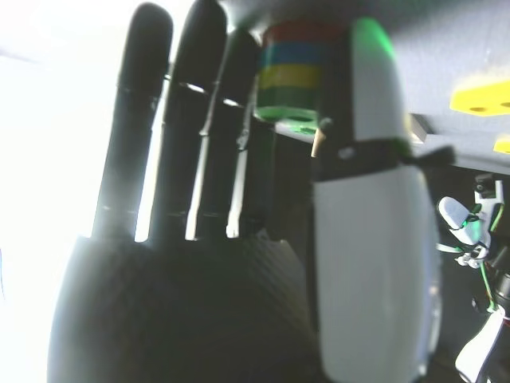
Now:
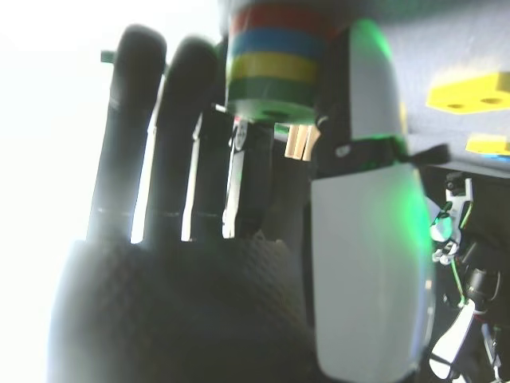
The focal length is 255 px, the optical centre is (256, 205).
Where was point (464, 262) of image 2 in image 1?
[493, 266]
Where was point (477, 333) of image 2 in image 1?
[507, 339]
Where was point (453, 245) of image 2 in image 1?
[481, 249]
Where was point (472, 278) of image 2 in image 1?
[502, 283]
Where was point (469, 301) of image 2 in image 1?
[498, 307]
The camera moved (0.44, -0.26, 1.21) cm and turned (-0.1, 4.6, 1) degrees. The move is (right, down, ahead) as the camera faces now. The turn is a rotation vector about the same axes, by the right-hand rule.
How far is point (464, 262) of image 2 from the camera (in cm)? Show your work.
Same point in image 1: (493, 266)
Lens distortion: too large to triangulate
Depth ~ 41.7 cm
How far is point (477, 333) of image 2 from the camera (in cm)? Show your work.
Same point in image 1: (507, 339)
Lens distortion: too large to triangulate
Depth ~ 42.8 cm
